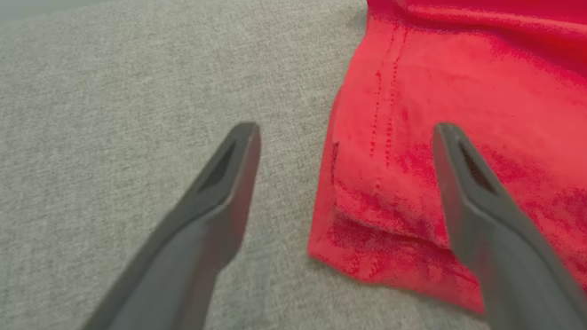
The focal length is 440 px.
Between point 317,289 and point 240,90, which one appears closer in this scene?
point 317,289

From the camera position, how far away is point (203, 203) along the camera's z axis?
85mm

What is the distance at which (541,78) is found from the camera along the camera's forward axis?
146mm

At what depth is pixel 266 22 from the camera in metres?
0.207

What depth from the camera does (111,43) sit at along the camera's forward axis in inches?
8.34

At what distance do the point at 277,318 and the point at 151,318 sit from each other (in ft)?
0.193

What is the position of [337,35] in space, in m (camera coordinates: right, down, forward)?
(0.020, -0.059, 0.193)

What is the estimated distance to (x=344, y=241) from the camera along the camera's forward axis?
126 millimetres

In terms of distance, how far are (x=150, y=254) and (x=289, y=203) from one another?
69 millimetres

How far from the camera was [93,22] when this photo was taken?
229mm

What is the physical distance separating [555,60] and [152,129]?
0.503ft

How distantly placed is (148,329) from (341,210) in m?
0.067

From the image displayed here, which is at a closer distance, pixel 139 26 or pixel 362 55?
pixel 362 55

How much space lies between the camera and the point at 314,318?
120 mm

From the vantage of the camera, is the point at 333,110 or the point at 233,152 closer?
the point at 233,152

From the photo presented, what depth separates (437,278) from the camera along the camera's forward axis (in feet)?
0.390

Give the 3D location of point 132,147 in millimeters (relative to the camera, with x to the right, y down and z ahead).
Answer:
(-58, -7, 163)

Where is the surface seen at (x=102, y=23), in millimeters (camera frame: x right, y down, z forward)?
(-100, -74, 227)

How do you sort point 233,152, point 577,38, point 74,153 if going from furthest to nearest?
point 74,153 → point 577,38 → point 233,152

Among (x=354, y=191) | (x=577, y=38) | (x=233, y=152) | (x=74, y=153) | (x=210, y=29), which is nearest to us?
(x=233, y=152)

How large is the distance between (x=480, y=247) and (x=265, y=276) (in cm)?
6.7

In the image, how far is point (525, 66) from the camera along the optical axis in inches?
5.95

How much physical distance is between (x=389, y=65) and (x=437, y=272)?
3.01 inches
